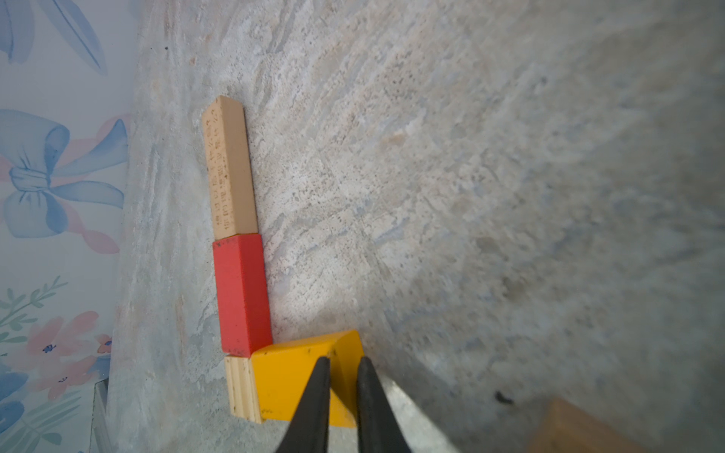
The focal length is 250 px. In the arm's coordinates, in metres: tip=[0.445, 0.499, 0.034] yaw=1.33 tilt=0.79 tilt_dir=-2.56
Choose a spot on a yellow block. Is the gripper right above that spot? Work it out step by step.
Yellow block: at (283, 362)
Going straight down, the gripper lands at: (348, 370)
Error right in the picture ≈ -0.034 m
Error up in the picture ≈ -0.005 m, ignoring height (the point only appears above the landing spot because of the viewpoint)
Picture right, in the arm's axes = (cos(yaw), sin(yaw)) = (cos(1.33), sin(1.33)) = (0.238, 0.971)
Picture up, in the arm's axes = (-sin(yaw), cos(yaw)) = (-0.971, 0.238)
Move = error right × picture right + error up × picture up = -0.034 × (0.238, 0.971) + (-0.005) × (-0.971, 0.238) = (-0.003, -0.034) m
Target = tip + move = (0.445, 0.499) + (-0.003, -0.034) = (0.442, 0.465) m
Length of the move = √((-0.003)² + (-0.034)²) = 0.034 m
Lined up (within 0.02 m)? 0.034 ≥ 0.02, so no
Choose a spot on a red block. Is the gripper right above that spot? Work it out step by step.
Red block: at (242, 299)
Going straight down, the gripper lands at: (348, 370)
Error right in the picture ≈ -0.065 m
Error up in the picture ≈ 0.017 m
Picture right, in the arm's axes = (cos(yaw), sin(yaw)) = (cos(1.33), sin(1.33)) = (0.238, 0.971)
Picture up, in the arm's axes = (-sin(yaw), cos(yaw)) = (-0.971, 0.238)
Move = error right × picture right + error up × picture up = -0.065 × (0.238, 0.971) + 0.017 × (-0.971, 0.238) = (-0.032, -0.059) m
Target = tip + move = (0.445, 0.499) + (-0.032, -0.059) = (0.413, 0.440) m
Length of the move = √((-0.032)² + (-0.059)²) = 0.067 m
Lined up (within 0.02 m)? 0.067 ≥ 0.02, so no
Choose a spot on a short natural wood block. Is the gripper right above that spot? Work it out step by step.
Short natural wood block: at (222, 118)
Going straight down, the gripper lands at: (348, 370)
Error right in the picture ≈ -0.082 m
Error up in the picture ≈ 0.109 m
Picture right, in the arm's axes = (cos(yaw), sin(yaw)) = (cos(1.33), sin(1.33)) = (0.238, 0.971)
Picture up, in the arm's axes = (-sin(yaw), cos(yaw)) = (-0.971, 0.238)
Move = error right × picture right + error up × picture up = -0.082 × (0.238, 0.971) + 0.109 × (-0.971, 0.238) = (-0.125, -0.054) m
Target = tip + move = (0.445, 0.499) + (-0.125, -0.054) = (0.320, 0.445) m
Length of the move = √((-0.125)² + (-0.054)²) = 0.136 m
Lined up (within 0.02 m)? 0.136 ≥ 0.02, so no
